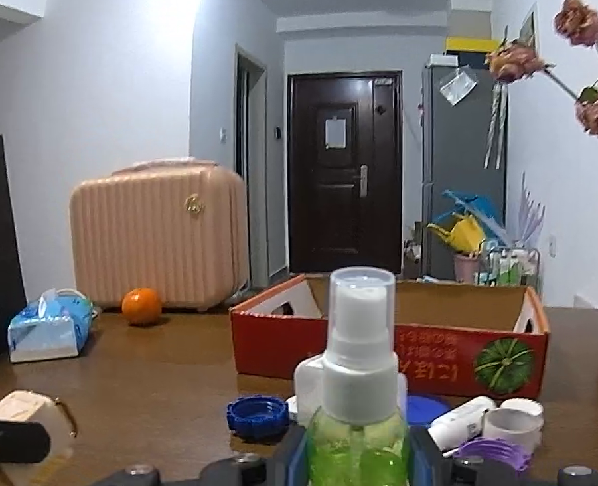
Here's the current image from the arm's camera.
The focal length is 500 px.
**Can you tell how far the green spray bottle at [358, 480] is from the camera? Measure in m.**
Approx. 0.122 metres

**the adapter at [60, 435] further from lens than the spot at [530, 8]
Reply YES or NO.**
NO

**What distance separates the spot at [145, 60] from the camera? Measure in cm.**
Approx. 305.2 centimetres

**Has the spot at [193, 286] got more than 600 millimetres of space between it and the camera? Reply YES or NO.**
YES

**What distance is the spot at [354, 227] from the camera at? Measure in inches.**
Approx. 201.1 inches

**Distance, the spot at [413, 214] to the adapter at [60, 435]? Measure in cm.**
Approx. 493.0 centimetres

